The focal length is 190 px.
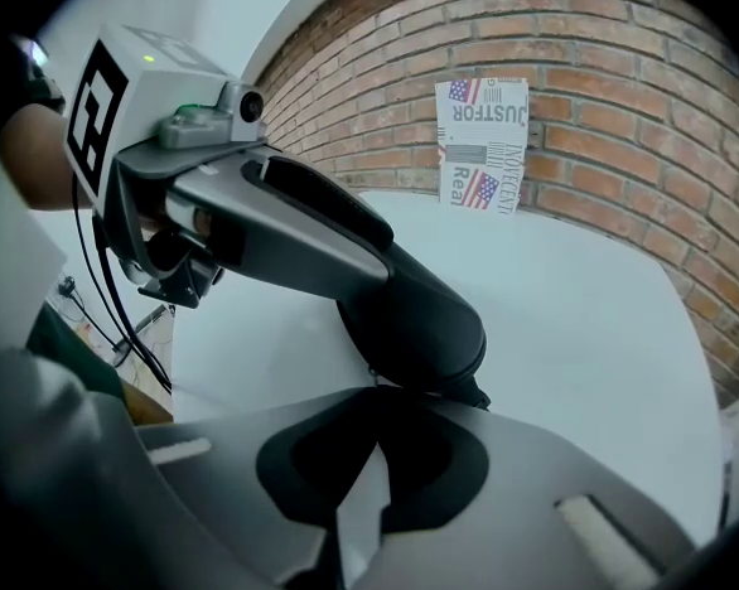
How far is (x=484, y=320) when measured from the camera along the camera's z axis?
5.86 inches

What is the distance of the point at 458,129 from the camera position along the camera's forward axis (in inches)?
10.79

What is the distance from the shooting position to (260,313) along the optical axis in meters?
0.203

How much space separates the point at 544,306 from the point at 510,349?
0.070 metres

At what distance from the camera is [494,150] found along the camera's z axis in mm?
256

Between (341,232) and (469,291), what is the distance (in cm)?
15.2

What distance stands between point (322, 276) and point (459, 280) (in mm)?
165

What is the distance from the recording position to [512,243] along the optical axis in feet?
0.757

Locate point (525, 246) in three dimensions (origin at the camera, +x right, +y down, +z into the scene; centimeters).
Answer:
(22.2, -7.1, 22.1)

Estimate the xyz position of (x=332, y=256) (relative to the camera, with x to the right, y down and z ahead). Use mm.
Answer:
(-14, -15, 73)

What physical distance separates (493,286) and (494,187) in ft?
0.838

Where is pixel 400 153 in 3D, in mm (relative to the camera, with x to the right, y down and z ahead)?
(81, -394, 454)

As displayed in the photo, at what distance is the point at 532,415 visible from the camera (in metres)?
0.085

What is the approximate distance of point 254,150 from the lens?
0.086 metres

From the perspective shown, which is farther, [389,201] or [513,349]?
[389,201]

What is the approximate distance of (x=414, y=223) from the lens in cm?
32.7

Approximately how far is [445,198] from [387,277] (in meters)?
0.389

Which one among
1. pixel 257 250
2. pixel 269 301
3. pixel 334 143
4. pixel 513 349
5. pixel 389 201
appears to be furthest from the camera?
pixel 334 143

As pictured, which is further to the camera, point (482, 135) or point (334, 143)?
point (334, 143)

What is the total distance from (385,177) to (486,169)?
0.329m

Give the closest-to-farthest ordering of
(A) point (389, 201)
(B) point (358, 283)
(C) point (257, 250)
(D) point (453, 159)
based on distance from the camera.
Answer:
(C) point (257, 250)
(B) point (358, 283)
(D) point (453, 159)
(A) point (389, 201)

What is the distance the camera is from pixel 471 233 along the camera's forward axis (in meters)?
0.269

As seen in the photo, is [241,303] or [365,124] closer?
[241,303]
